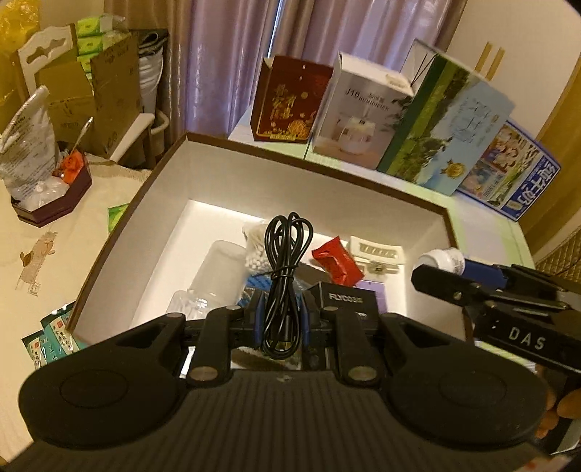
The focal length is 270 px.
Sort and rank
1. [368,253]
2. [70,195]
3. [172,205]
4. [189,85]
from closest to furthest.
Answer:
[172,205] → [368,253] → [70,195] → [189,85]

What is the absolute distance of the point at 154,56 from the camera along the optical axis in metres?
0.959

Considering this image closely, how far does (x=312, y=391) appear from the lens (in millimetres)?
54

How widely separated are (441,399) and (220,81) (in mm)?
1579

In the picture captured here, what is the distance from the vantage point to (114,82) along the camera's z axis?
0.735m

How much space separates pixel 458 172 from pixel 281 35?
104.4cm

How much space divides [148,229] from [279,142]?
32.5 centimetres

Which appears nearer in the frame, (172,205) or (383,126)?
(172,205)

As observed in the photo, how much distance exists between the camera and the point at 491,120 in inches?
14.54

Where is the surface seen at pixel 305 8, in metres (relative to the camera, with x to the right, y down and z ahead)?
(0.098, -1.010, 0.928)

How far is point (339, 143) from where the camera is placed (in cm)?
48.6

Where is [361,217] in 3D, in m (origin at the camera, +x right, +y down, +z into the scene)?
(0.101, -0.016, 0.345)

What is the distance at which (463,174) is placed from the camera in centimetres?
48.5

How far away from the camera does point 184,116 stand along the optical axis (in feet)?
4.708

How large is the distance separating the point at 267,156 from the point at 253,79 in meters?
1.252

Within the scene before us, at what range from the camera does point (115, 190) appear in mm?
697

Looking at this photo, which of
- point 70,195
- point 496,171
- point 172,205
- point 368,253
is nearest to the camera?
point 172,205

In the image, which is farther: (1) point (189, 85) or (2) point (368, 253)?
(1) point (189, 85)

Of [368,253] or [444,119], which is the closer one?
[368,253]

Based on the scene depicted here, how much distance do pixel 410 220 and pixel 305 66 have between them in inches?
11.54

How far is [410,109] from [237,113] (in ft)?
4.190

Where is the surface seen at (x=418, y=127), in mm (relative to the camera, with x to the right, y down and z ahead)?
(245, -187, 425)

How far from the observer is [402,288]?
361 mm
